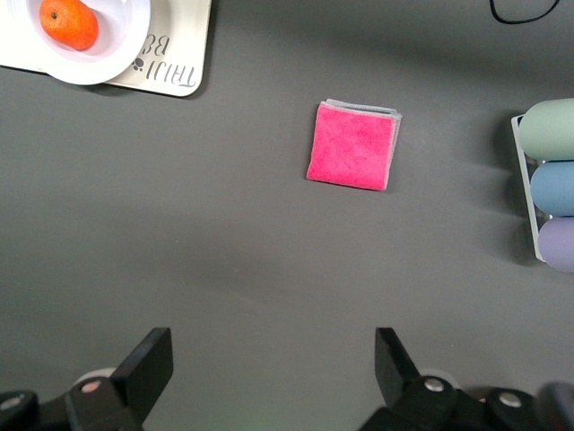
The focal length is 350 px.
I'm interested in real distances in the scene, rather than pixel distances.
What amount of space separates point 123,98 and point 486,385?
767 millimetres

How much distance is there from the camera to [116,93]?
1.822 ft

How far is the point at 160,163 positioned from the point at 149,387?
49.0 centimetres

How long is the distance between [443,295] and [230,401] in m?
0.423

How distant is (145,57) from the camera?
1.768 ft

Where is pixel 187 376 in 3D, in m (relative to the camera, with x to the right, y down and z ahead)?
(-0.187, 0.294, 0.634)

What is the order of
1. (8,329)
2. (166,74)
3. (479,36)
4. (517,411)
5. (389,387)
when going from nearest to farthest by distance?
(517,411), (389,387), (479,36), (166,74), (8,329)

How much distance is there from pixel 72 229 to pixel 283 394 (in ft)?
1.560

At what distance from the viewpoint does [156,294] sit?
2.001 ft

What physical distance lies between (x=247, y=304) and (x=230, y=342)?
0.081 meters

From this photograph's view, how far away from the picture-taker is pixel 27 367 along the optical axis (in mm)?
666

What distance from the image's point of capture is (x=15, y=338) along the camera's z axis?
65.5cm

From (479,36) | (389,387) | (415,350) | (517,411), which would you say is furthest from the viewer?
(415,350)

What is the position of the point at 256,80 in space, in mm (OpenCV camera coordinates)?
(-52, -208, 528)

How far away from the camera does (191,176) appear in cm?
56.5

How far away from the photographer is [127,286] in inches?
24.09

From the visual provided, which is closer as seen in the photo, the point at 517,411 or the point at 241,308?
the point at 517,411

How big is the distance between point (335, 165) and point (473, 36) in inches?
10.40

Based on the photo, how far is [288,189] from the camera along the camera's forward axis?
55.3cm

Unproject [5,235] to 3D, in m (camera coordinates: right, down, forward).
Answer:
(-0.510, 0.034, 0.617)

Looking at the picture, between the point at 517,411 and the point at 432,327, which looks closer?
the point at 517,411

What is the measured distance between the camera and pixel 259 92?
531mm

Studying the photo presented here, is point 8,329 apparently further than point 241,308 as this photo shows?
Yes
